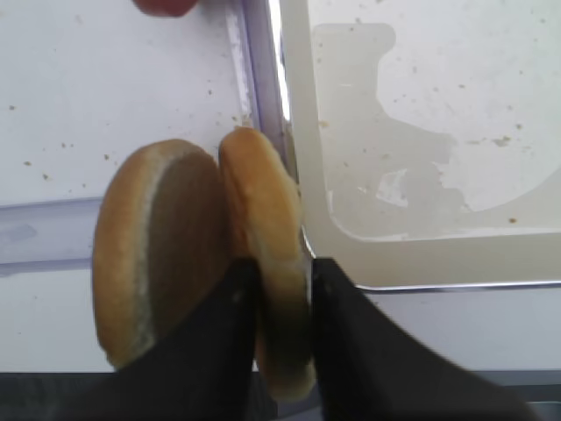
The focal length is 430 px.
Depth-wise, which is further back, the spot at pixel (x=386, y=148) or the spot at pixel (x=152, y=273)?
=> the spot at pixel (x=386, y=148)
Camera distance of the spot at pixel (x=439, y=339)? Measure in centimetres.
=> 20.0 cm
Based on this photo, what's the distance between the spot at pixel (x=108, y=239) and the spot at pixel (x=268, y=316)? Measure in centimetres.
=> 4.4 cm
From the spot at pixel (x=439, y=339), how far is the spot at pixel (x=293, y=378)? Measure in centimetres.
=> 11.5 cm
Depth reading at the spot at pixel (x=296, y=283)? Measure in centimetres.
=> 10.7 cm
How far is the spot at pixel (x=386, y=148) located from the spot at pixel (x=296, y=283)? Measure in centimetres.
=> 8.7 cm
